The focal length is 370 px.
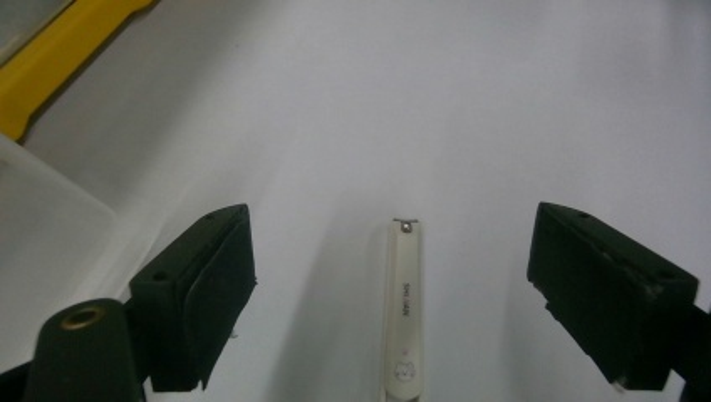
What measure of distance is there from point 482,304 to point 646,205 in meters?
0.096

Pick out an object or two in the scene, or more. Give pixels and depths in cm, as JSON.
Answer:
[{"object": "nail clipper", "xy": [404, 315], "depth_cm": 13.9}]

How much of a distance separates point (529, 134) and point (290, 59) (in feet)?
0.433

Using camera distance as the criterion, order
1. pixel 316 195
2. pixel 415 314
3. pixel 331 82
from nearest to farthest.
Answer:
pixel 415 314 < pixel 316 195 < pixel 331 82

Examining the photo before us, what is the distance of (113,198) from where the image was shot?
162 mm

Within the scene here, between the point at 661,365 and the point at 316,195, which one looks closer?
the point at 661,365

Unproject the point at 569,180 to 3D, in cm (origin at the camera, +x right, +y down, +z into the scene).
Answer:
(10.3, -1.0, 17.5)

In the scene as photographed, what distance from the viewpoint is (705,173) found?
0.178m

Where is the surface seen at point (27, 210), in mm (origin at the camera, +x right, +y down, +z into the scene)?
(-144, 4, 159)

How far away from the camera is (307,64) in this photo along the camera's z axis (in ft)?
0.649

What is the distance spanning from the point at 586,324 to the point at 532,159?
11.8 cm

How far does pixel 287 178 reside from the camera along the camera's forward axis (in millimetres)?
170

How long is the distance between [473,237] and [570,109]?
9.4cm

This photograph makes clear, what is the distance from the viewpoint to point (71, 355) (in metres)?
0.052

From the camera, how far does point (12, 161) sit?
0.549 feet

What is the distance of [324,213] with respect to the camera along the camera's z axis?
16.3cm

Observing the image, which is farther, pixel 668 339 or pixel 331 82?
pixel 331 82

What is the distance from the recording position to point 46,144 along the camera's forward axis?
0.172m
